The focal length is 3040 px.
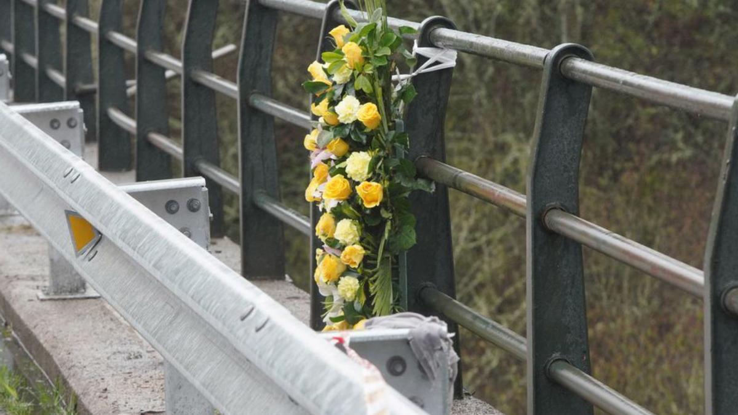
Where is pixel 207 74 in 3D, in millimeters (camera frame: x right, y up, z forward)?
(-687, 568, 12923)

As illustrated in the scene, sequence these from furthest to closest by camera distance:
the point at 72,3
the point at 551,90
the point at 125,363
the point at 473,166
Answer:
the point at 473,166
the point at 72,3
the point at 125,363
the point at 551,90

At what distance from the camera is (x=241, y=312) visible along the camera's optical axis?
449 cm

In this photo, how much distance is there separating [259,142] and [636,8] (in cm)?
2766

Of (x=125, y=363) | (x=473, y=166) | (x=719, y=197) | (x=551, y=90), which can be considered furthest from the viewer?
(x=473, y=166)

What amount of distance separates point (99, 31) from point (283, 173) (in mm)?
20943

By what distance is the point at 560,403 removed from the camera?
23.9 ft

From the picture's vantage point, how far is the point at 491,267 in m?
36.3

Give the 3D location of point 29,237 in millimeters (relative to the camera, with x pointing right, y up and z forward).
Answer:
(-1395, -121, 12472)

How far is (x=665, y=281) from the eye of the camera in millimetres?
6118

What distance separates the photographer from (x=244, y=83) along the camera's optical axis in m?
11.5

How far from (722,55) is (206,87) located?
26.3 meters

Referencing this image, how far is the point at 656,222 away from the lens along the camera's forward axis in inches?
1478

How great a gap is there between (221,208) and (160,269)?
8172mm

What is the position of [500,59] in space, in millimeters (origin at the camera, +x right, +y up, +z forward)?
(318, 357, 7316)

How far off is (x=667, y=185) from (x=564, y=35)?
258 cm

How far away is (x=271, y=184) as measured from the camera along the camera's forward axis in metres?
11.7

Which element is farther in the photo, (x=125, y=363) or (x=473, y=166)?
(x=473, y=166)

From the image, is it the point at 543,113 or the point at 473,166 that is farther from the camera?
the point at 473,166

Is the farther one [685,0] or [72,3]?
[685,0]

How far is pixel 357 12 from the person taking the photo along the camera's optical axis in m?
9.13

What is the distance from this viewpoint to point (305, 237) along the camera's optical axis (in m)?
38.8

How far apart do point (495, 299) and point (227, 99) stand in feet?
13.2
